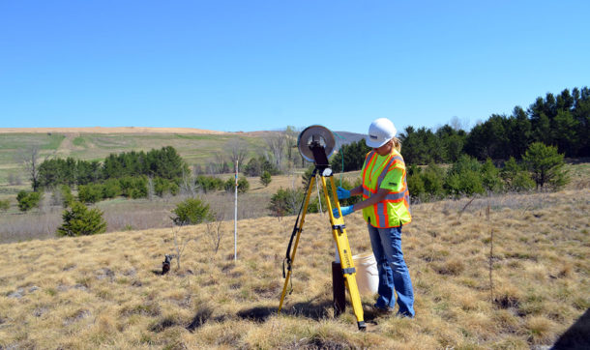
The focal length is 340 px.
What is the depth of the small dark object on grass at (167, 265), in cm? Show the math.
Edge pixels: (168, 254), (165, 274)
True size: about 34.6 cm
Size in pixels = sqrt((168 - 165)^2 + (274 - 254)^2) = 20 px
Distance from the camera = focal length * true size / size in pixels = 340 * 34.6 / 20 = 588.2 cm
